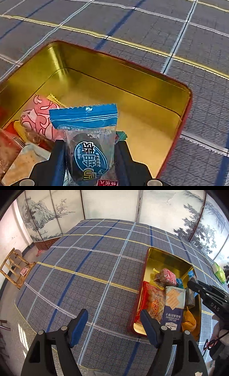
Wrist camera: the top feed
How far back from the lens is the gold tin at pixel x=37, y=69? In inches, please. 8.9 in.
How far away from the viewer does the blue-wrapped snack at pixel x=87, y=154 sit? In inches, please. 4.3 in.
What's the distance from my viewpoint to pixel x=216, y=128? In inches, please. 7.8 in.
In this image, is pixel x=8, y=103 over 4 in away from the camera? Yep.
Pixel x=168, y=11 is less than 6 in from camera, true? Nope.
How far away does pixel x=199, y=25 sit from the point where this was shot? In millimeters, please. 322 mm.
